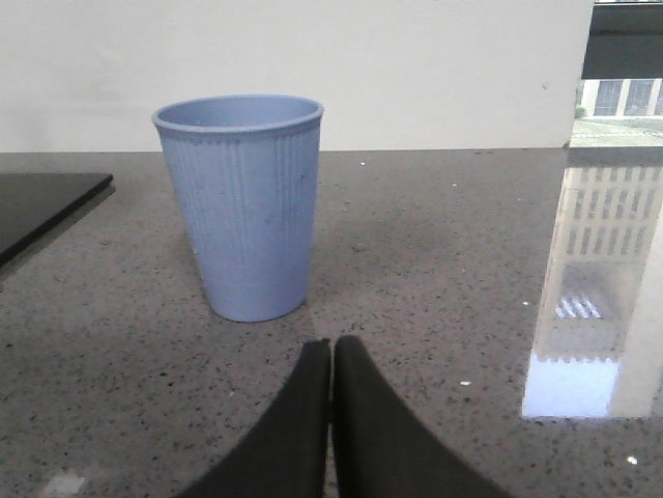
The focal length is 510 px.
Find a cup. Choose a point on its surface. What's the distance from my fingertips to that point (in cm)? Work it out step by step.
Where the fingertips would meet: pixel (338, 376), depth ≈ 11.7 cm
Cup: pixel (247, 203), depth ≈ 23.3 cm
Ahead = object depth - fingertip depth = 23.3 - 11.7 = 11.6 cm
Right of the fingertips ≈ -4.1 cm
Down from the fingertips ≈ -4.8 cm
Total distance = sqrt(ahead^2 + right^2 + down^2) = sqrt(11.6^2 + (-4.1)^2 + (-4.8)^2) = 13.2 cm
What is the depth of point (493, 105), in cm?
55.2
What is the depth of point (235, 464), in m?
0.068
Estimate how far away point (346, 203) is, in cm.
43.2
